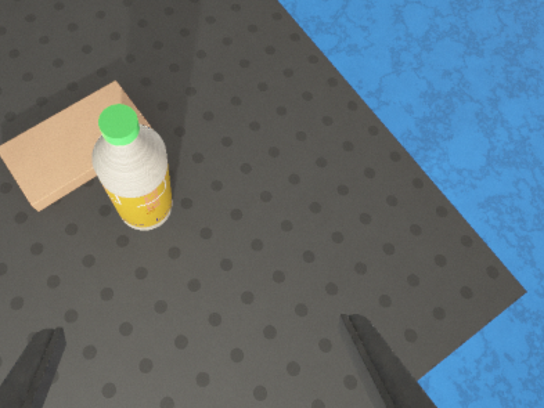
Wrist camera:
the box at pixel [61, 148] camera depth: 18.5 in
range the box at pixel [61, 148] to the surface at [367, 2]: 67.6 in
closer: the bottle at pixel [133, 168] or the surface at [389, 329]: the bottle at pixel [133, 168]
dist the bottle at pixel [133, 168] to the surface at [319, 38]: 62.0 in
nearer to lens (the surface at [319, 38] / the surface at [169, 219]): the surface at [169, 219]
the surface at [265, 65] or the surface at [367, 2] in front: the surface at [265, 65]
the surface at [424, 151] z-depth: 65.0 in
the surface at [518, 221] distance from viewpoint: 64.3 in
